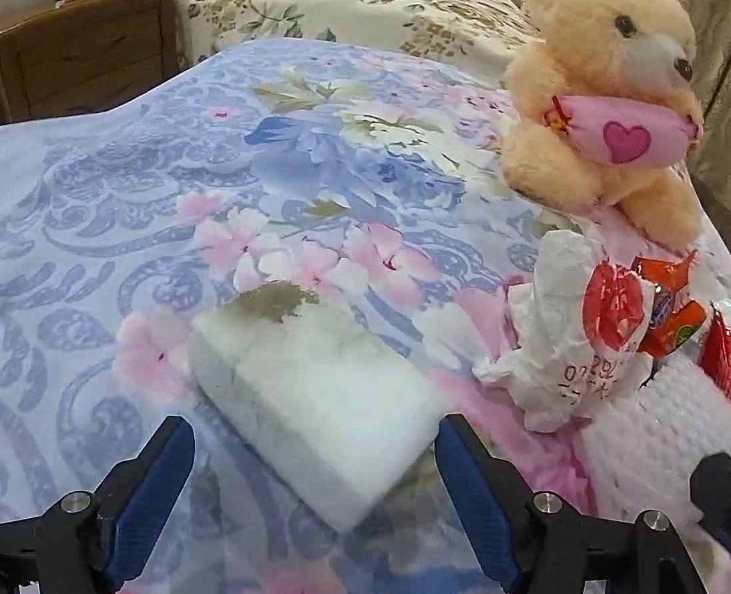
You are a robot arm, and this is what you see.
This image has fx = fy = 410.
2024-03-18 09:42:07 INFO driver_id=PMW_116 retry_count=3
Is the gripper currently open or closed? The gripper is open.
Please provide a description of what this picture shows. The picture shows a gripper above a blue floral bedcover on which lie a white foam block, a teddy bear, a crumpled white bag and some colorful wrappers.
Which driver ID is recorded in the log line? PMW_116
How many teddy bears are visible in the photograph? There is one teddy bear visible.
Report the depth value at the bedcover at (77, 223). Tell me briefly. Around 17.4cm.
